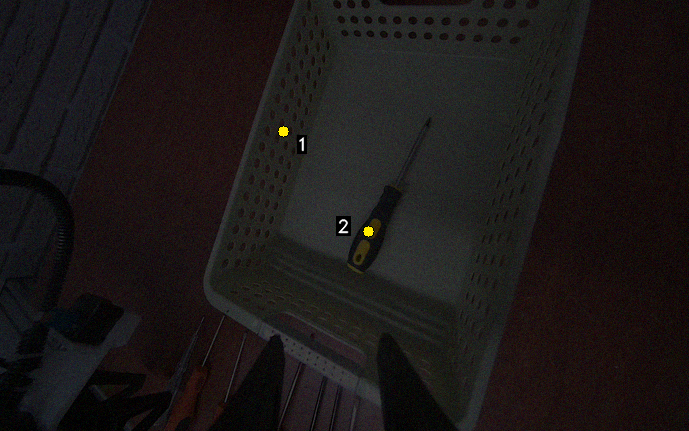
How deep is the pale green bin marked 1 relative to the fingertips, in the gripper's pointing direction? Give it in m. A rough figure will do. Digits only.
0.19
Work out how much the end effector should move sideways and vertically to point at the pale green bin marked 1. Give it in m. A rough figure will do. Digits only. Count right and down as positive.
(-0.05, -0.05)
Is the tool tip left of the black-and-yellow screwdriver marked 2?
Yes.
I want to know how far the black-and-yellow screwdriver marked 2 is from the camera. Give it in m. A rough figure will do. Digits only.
0.23
